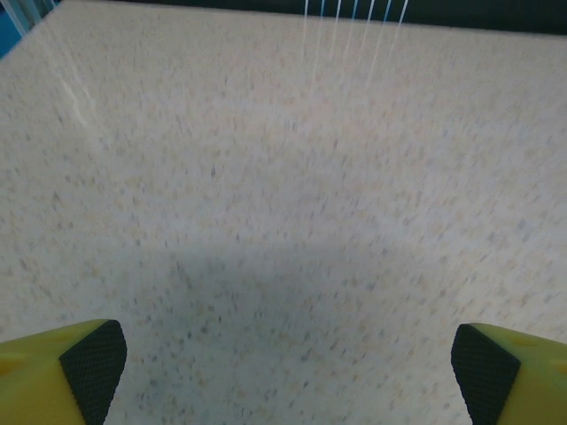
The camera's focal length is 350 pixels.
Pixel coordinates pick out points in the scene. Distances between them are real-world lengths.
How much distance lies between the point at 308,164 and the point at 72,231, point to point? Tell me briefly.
About 0.161 metres.

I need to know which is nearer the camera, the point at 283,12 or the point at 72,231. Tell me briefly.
It's the point at 72,231.

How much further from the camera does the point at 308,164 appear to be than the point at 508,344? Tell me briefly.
About 0.178 metres.

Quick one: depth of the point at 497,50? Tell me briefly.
Maybe 0.359 metres.

